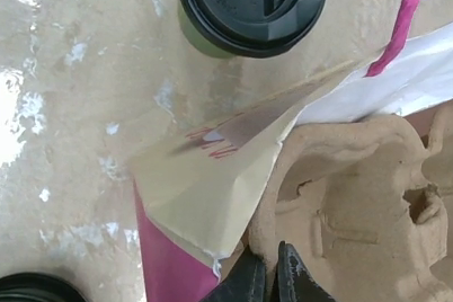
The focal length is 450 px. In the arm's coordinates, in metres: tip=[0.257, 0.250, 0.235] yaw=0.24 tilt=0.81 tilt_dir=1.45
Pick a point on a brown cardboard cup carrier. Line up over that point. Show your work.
Brown cardboard cup carrier: pixel (388, 215)
Where the gripper would land: (176, 184)
Offset right in the image ≈ 0.060 m
Offset up in the image ≈ 0.005 m (measured parallel to the ground, though from here the point appears below the landing spot)
Image right, in the arm's axes = (cos(yaw), sin(yaw)) = (cos(0.24), sin(0.24)) = (0.971, 0.238)
Image up, in the arm's axes = (-sin(yaw), cos(yaw)) = (-0.238, 0.971)
Move = offset right × image right + offset up × image up = 0.060 × (0.971, 0.238) + 0.005 × (-0.238, 0.971) = (0.057, 0.019) m
New position = tip + move = (0.257, 0.250) + (0.057, 0.019) = (0.314, 0.269) m
Length of the move = √(0.057² + 0.019²) = 0.060 m
Lined up before the move (within 0.02 m)? 0.060 ≥ 0.02, so no
